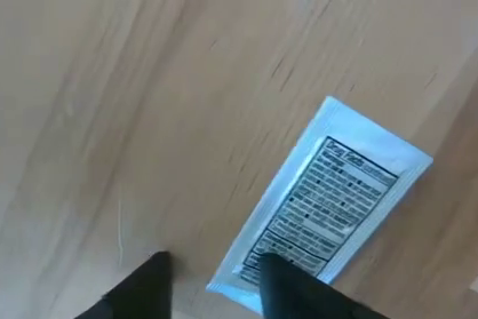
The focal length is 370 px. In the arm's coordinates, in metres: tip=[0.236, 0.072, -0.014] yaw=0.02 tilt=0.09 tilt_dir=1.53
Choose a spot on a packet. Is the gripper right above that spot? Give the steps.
Packet: at (323, 206)
Going straight down, the gripper lands at: (223, 274)
Gap right in the image ≈ 0.022 m
Gap up in the image ≈ 0.024 m
Image right, in the arm's axes = (cos(yaw), sin(yaw)) = (cos(0.02), sin(0.02)) = (1.000, 0.020)
Image up, in the arm's axes = (-sin(yaw), cos(yaw)) = (-0.020, 1.000)
Move = gap right * image right + gap up * image up = 0.022 * (1.000, 0.020) + 0.024 * (-0.020, 1.000) = (0.022, 0.024) m
New position = tip + move = (0.236, 0.072) + (0.022, 0.024) = (0.258, 0.096) m
Length of the move = sqrt(0.022^2 + 0.024^2) = 0.033 m
Lined up (within 0.02 m)? 0.033 >= 0.02, so no
